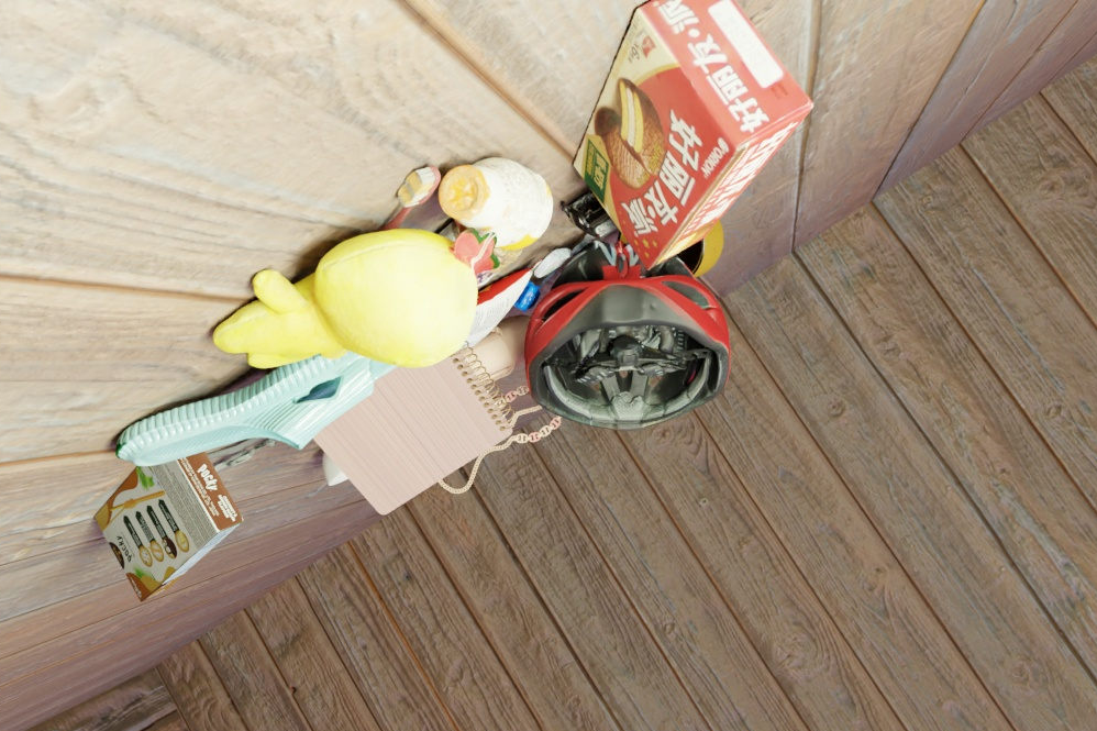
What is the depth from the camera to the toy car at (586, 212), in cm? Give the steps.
Opposite edges: (575, 197), (604, 239)
Actual span across the line of sight ≈ 4.6 cm
Span in the image = √((604 - 575)² + (239 - 197)²) = 51 px
Focal length ≈ 1010 px
Distance from the camera = focal length × actual span / span in the image = 1010 × 4.6 / 51 = 91.1 cm
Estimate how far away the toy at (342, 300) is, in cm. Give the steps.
Opposite edges: (215, 327), (472, 325)
Actual span across the line of sight ≈ 18.1 cm
Span in the image = √((472 - 215)² + (327 - 325)²) = 257 px
Distance from the camera = focal length × actual span / span in the image = 1010 × 18.1 / 257 = 71.1 cm
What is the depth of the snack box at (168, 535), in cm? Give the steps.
Opposite edges: (112, 551), (224, 484)
Actual span across the line of sight ≈ 12.6 cm
Span in the image = √((224 - 112)² + (551 - 484)²) = 131 px
Distance from the camera = focal length × actual span / span in the image = 1010 × 12.6 / 131 = 97.1 cm
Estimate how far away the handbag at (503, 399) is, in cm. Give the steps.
Opposite edges: (447, 492), (558, 416)
Actual span across the line of sight ≈ 16.1 cm
Span in the image = √((558 - 447)² + (492 - 416)²) = 135 px
Distance from the camera = focal length × actual span / span in the image = 1010 × 16.1 / 135 = 120.5 cm
